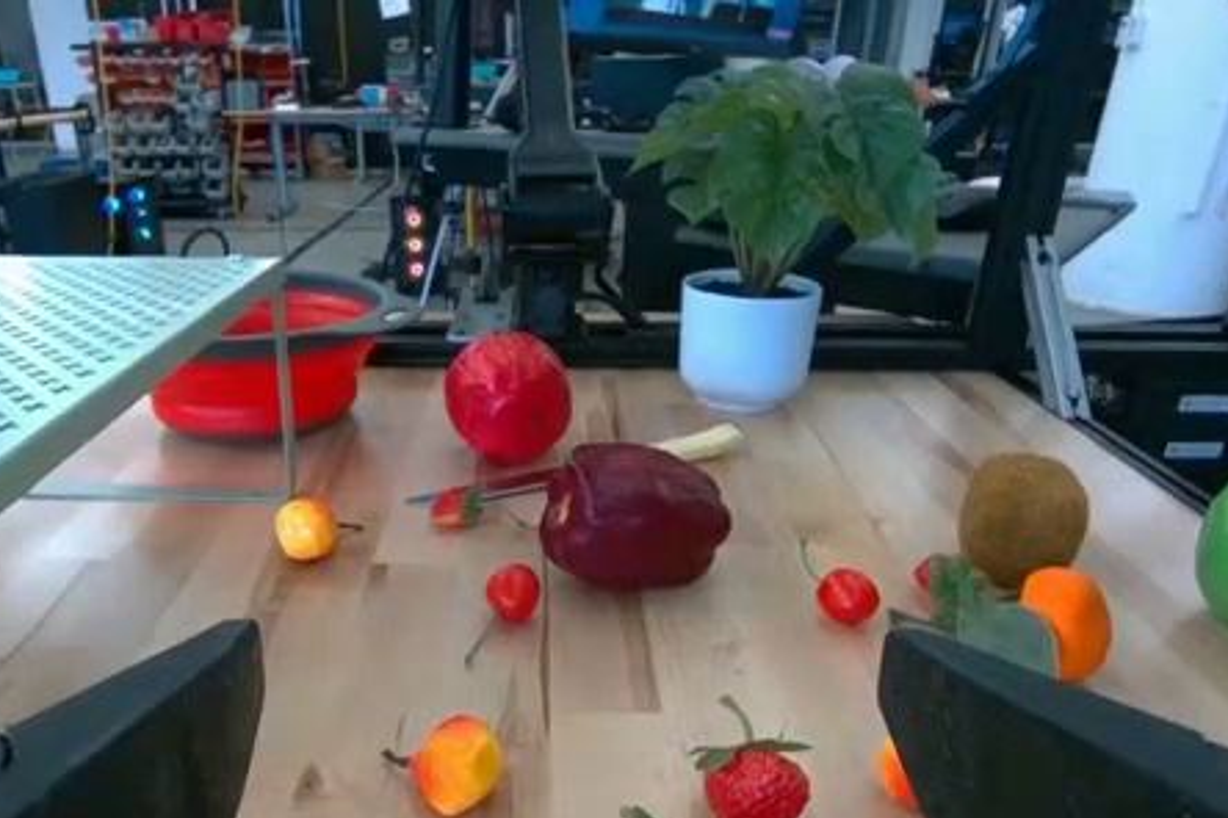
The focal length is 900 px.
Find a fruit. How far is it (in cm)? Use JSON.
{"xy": [507, 393], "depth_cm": 53.3}
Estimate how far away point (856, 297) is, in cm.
88.1
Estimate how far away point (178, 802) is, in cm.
8.4
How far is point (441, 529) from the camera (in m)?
0.487
